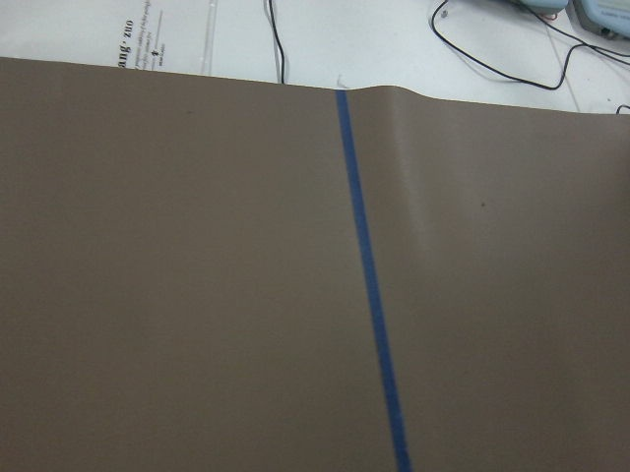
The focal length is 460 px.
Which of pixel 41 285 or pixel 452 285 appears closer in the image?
pixel 41 285

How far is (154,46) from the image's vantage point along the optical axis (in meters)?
0.52

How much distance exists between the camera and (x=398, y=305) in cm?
35.3

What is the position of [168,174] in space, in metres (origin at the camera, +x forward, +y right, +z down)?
(0.349, -0.112, -0.049)

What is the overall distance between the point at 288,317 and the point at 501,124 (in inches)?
11.67

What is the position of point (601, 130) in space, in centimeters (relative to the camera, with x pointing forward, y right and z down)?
(49.2, 30.9, -11.7)

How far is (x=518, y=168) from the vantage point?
44.0cm

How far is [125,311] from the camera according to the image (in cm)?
30.3

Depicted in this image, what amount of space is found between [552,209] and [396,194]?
0.16 metres

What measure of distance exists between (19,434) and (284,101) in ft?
1.01

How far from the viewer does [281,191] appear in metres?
0.37

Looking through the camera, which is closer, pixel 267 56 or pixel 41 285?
pixel 41 285

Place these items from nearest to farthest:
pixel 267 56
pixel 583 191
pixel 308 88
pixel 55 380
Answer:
pixel 55 380 < pixel 308 88 < pixel 583 191 < pixel 267 56

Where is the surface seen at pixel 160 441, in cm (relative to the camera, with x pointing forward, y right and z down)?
(27.9, -9.4, 12.4)

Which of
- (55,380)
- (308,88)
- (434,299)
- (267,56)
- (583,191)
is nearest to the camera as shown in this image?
(55,380)

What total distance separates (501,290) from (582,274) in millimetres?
88

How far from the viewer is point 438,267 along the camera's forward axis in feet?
1.23

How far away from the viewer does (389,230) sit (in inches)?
14.89

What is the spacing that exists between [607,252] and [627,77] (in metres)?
0.45

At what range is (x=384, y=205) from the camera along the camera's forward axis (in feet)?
1.27

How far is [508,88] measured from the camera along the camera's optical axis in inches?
25.05

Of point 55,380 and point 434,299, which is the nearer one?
point 55,380

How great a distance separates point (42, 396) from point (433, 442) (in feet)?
0.83
